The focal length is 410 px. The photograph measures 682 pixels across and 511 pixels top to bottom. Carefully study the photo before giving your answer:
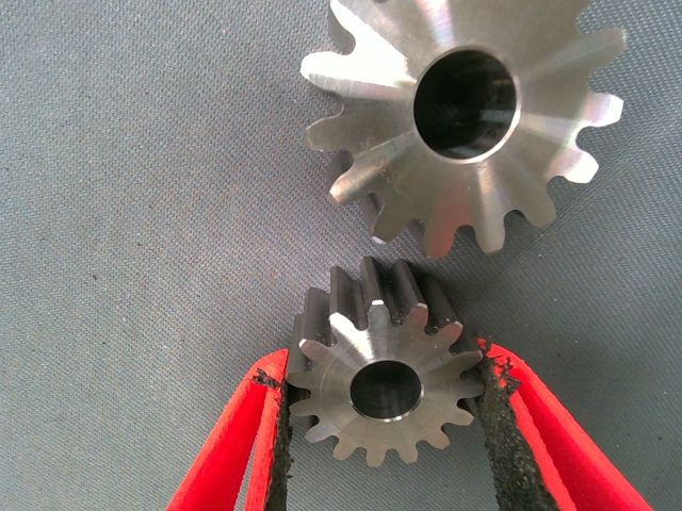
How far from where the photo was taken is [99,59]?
83 millimetres

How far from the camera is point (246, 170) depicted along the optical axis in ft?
0.302

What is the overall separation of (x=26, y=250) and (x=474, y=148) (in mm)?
101

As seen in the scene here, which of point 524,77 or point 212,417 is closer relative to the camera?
point 524,77

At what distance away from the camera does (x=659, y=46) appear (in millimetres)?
86

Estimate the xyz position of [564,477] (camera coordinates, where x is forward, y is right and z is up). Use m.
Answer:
(0.067, 0.036, -0.038)

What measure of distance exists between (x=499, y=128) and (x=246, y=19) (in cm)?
5.5

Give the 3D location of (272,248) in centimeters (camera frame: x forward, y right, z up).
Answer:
(9.8, -1.8, 0.0)

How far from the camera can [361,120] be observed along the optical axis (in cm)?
6.1

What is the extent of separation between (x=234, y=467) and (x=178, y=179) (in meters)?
0.061

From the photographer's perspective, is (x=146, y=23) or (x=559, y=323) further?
(x=559, y=323)

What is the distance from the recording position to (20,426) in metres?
0.111

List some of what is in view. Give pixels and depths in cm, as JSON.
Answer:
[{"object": "smaller gear", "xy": [382, 373], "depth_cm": 9.1}, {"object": "larger gear", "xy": [468, 117], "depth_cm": 7.6}]

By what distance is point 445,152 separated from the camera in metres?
0.067

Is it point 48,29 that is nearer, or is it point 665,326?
point 48,29

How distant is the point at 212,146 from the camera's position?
0.090 metres

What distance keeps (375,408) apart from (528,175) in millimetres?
56

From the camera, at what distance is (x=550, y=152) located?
64 mm
